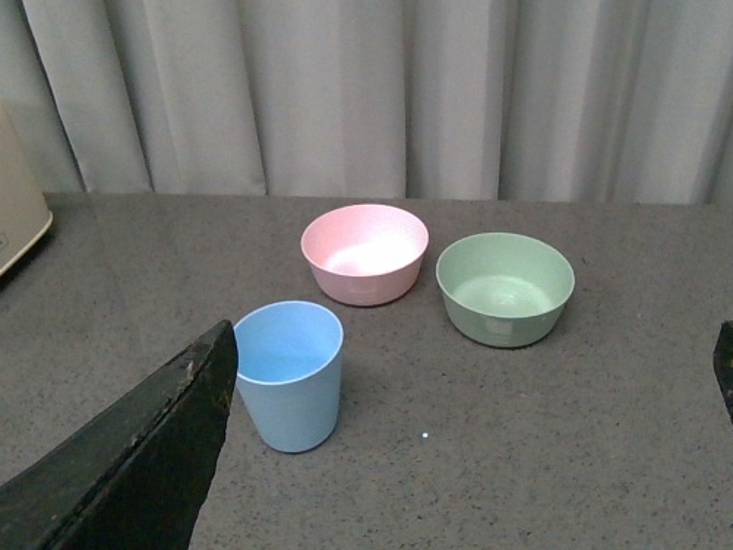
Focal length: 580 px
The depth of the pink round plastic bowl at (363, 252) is 601 mm.
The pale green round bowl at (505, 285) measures 114 mm across.
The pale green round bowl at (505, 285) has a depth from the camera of 550 mm.
